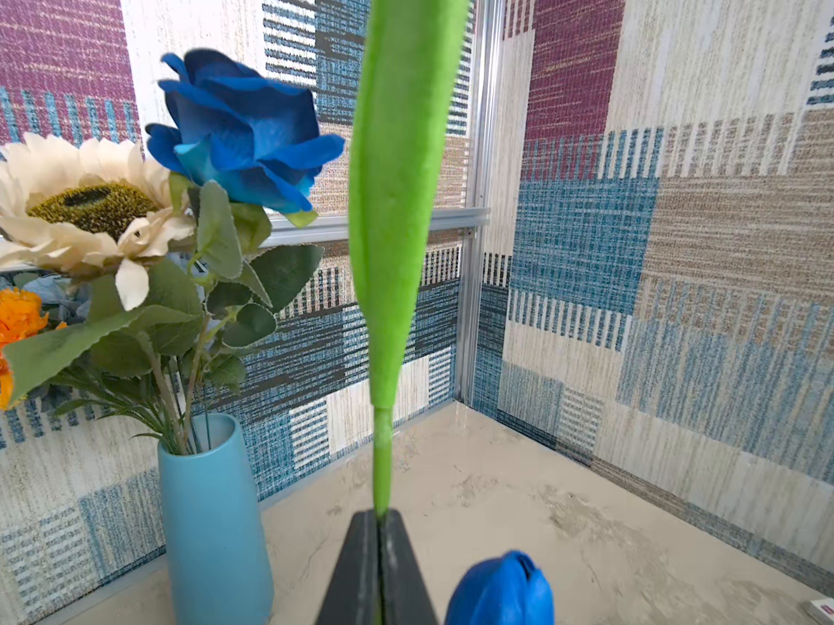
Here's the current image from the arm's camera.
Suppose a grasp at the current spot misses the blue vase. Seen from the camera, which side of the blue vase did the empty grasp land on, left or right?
Right
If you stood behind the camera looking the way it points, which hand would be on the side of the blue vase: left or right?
Left
